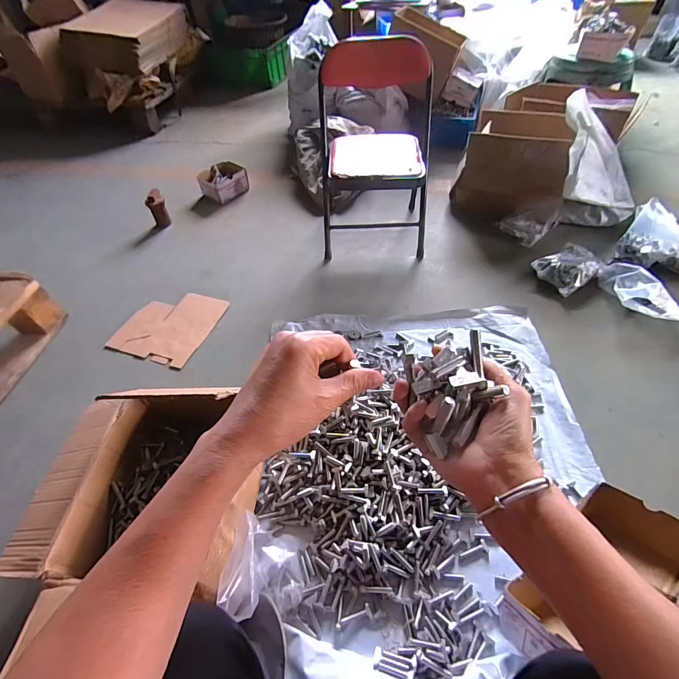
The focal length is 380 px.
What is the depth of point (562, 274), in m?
1.069
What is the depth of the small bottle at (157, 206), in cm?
140.7
